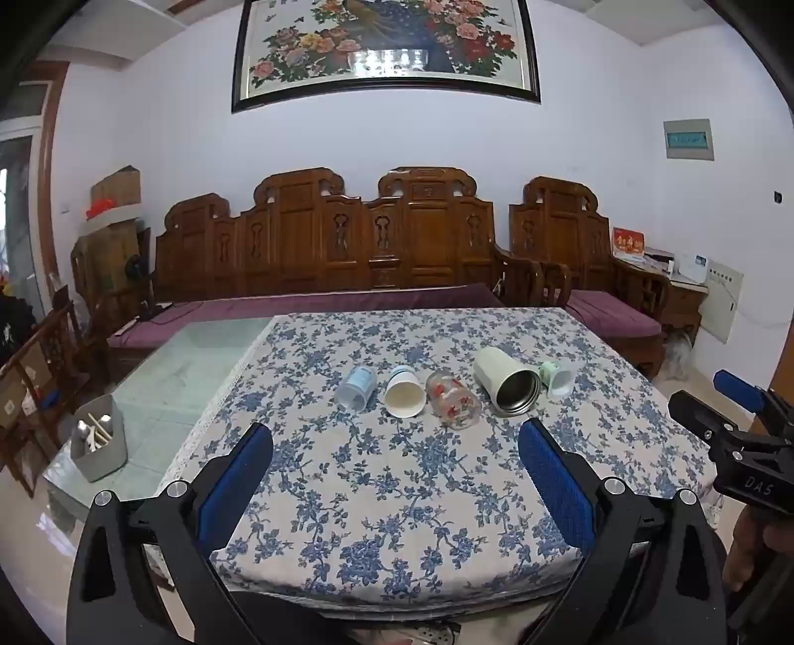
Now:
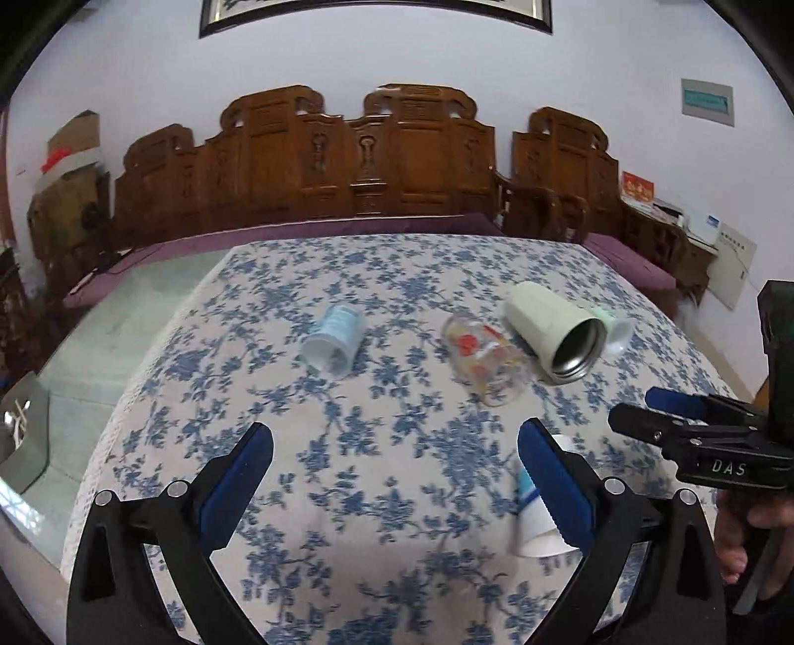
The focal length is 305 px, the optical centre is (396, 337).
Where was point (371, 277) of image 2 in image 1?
[383, 346]
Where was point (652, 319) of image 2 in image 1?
[609, 365]
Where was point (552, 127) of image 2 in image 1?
[544, 195]
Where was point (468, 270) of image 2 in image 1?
[456, 339]
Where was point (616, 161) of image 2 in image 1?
[606, 219]
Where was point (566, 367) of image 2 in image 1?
[514, 406]
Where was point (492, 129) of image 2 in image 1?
[490, 204]
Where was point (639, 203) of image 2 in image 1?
[631, 255]
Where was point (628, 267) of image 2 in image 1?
[613, 320]
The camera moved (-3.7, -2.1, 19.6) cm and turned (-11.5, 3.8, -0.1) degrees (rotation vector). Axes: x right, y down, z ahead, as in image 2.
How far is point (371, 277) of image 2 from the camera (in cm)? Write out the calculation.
Same point in image 1: (383, 346)
Lens distortion: small
Without the rotation = (383, 346) rotated by (11.5, -3.8, 0.1) degrees = (362, 284)
Disparity in x = 362 - 371 = -9 px, too small to triangulate
Estimated depth ≈ 53.5 cm
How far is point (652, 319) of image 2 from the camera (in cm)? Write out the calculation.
Same point in image 1: (609, 365)
Lens distortion: too large to triangulate
Estimated depth ≈ 45.9 cm
